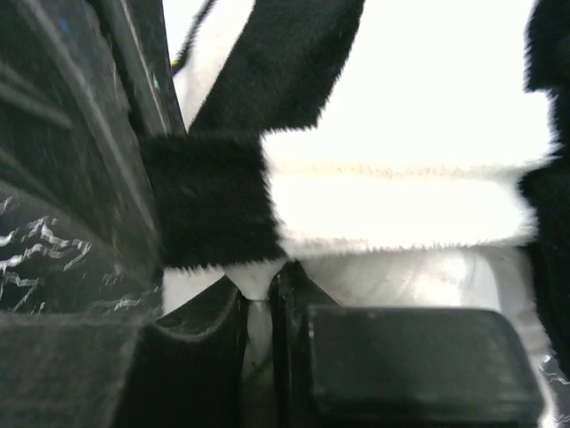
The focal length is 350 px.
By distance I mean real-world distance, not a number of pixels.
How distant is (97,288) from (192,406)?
416 mm

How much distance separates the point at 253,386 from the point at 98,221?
0.064 meters

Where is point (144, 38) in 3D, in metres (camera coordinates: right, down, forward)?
(-0.032, -0.040, 0.078)

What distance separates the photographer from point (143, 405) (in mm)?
35

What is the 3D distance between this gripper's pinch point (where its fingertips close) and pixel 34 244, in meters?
0.413

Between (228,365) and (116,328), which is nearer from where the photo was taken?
(116,328)

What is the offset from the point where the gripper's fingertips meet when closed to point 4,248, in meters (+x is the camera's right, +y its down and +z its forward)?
(-0.336, 0.021, 0.275)

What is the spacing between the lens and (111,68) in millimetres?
70

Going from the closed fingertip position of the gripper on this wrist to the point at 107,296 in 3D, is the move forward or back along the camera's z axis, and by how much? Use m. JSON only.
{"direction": "forward", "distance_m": 0.258}

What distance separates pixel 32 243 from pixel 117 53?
45.9cm

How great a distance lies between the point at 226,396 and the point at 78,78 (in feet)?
0.226

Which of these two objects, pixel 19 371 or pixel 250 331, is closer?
pixel 19 371

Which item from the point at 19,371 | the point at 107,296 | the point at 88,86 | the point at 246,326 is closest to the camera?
the point at 19,371

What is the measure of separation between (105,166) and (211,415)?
0.177 feet

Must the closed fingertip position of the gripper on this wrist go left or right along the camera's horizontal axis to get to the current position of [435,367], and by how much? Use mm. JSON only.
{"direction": "right", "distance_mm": 22}

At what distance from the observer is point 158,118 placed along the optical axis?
80mm

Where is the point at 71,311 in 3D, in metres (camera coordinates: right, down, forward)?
(-0.246, 0.108, 0.398)

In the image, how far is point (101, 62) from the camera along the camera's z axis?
0.069 meters

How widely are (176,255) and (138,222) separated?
0.011 metres

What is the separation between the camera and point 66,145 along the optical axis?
7.4cm

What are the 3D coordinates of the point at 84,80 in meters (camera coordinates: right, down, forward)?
(-0.039, -0.027, 0.068)

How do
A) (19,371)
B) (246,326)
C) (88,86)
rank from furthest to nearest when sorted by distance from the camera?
(246,326) → (88,86) → (19,371)

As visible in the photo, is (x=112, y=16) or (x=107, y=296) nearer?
(x=112, y=16)

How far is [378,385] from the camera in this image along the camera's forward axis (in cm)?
3.1

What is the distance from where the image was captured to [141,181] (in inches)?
2.87

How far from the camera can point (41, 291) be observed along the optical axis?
0.406 meters

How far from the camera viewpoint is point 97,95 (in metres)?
0.069
